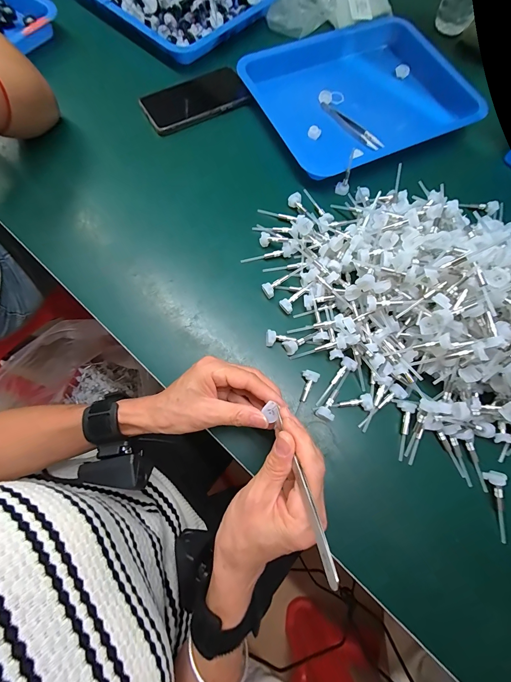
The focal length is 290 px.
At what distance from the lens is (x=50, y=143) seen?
430 mm

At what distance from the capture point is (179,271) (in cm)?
38.5

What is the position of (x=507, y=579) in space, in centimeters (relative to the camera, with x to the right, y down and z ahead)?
(25.1, 23.8, 29.3)

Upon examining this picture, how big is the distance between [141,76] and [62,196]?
0.755 feet

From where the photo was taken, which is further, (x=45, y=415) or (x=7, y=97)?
(x=7, y=97)

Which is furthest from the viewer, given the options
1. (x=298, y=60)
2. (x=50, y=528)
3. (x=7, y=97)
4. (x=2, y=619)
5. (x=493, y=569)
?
(x=298, y=60)

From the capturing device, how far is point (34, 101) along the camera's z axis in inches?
15.18

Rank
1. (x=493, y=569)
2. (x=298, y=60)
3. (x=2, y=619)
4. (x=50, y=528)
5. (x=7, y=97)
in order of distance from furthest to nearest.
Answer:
(x=298, y=60)
(x=7, y=97)
(x=493, y=569)
(x=50, y=528)
(x=2, y=619)

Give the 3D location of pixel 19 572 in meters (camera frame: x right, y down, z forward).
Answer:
(-0.148, 0.146, 0.184)

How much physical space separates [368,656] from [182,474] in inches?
26.50

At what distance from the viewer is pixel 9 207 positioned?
1.305ft

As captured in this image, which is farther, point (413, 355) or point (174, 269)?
point (174, 269)

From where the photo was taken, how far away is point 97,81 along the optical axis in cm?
45.2

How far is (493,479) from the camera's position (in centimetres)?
30.8

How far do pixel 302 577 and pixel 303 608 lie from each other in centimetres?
7.2

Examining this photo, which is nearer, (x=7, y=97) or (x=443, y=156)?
(x=7, y=97)

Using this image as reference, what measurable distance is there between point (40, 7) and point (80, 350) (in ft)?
2.037

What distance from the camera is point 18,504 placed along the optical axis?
0.215m

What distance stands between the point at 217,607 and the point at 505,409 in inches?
12.88

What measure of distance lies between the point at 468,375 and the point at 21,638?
1.338 feet

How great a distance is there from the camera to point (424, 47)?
1.603 ft

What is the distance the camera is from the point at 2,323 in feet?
1.767

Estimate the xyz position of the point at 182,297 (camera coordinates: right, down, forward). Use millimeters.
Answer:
(-93, -55, 371)
